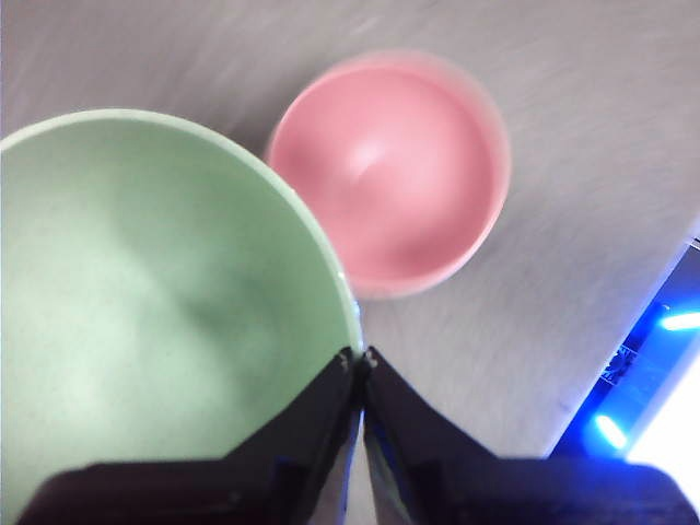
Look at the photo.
<question>Locate any golden oval fruit with one point.</question>
<answer>I can't see the golden oval fruit here.</answer>
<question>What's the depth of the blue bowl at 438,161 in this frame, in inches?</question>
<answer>I can't answer that: there isn't a blue bowl in the photo.</answer>
<question>Is a blue glow visible?</question>
<answer>Yes.</answer>
<question>Locate a red bowl with one point.</question>
<answer>387,174</answer>
